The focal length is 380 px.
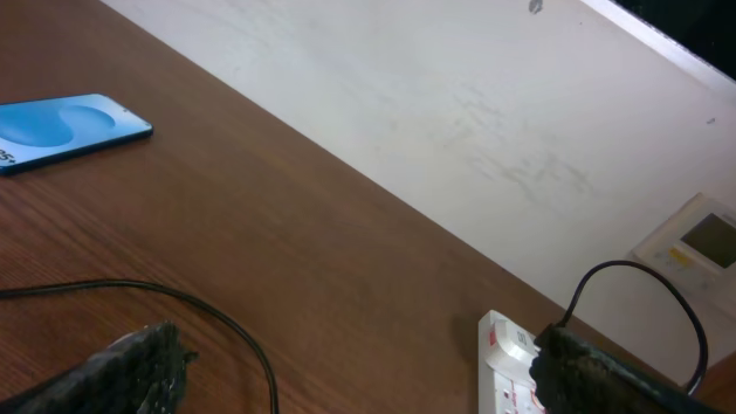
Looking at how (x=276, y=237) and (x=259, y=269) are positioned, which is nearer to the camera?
(x=259, y=269)

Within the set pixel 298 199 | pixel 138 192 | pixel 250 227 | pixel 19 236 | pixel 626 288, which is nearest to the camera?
pixel 19 236

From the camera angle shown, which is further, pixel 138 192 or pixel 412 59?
pixel 412 59

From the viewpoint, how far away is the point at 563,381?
0.280 ft

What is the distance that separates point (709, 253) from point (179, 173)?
2.384 feet

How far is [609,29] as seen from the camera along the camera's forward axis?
0.488m

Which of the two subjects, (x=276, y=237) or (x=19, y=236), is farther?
(x=276, y=237)

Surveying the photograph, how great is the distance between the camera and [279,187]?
47.2cm

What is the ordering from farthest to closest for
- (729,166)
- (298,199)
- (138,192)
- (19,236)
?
(729,166) → (298,199) → (138,192) → (19,236)

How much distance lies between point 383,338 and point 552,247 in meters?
0.385

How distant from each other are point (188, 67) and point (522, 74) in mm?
516

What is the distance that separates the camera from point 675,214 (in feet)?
1.809

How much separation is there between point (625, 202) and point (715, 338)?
28.4cm

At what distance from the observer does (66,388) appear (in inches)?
2.41

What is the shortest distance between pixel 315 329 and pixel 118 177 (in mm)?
226

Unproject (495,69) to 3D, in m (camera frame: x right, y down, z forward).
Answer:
(0.180, -0.195, 0.536)

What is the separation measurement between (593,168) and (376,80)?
34.8 centimetres

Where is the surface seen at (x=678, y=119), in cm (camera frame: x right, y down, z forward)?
(41.7, -11.7, 50.8)

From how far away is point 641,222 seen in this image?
0.569m

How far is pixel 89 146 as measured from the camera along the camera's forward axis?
0.339 metres

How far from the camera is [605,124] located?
0.530 meters

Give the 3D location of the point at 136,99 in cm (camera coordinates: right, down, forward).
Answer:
(-28.2, -13.0, 45.6)

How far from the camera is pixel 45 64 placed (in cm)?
41.3
